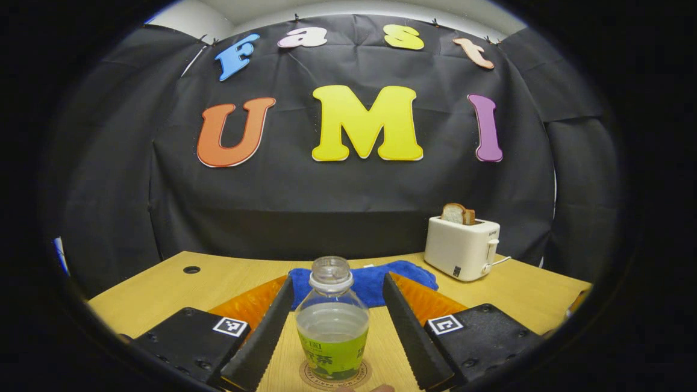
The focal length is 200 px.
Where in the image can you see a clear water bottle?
(332, 323)

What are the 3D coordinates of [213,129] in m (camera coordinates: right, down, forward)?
(-0.410, -0.234, 0.444)

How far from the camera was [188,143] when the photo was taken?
0.430 m

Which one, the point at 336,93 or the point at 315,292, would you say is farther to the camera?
the point at 336,93

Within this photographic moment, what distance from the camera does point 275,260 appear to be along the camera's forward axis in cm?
48.3

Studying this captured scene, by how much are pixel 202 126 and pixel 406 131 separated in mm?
637

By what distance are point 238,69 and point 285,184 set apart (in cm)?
55.0

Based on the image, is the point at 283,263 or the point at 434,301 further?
the point at 283,263

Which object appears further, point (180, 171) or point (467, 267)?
point (180, 171)

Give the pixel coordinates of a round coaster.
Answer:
(313,380)

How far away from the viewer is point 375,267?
1.375 ft

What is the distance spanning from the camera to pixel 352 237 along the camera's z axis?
0.490 meters

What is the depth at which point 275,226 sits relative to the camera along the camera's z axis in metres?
0.465

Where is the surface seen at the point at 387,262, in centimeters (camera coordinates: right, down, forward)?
(10.8, 20.7, 48.7)

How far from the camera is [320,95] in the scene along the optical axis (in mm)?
465

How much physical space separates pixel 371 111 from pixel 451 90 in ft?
1.184

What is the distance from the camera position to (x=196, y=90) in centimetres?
43.0

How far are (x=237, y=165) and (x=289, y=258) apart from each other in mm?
325

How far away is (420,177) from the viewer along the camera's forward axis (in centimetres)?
50.5
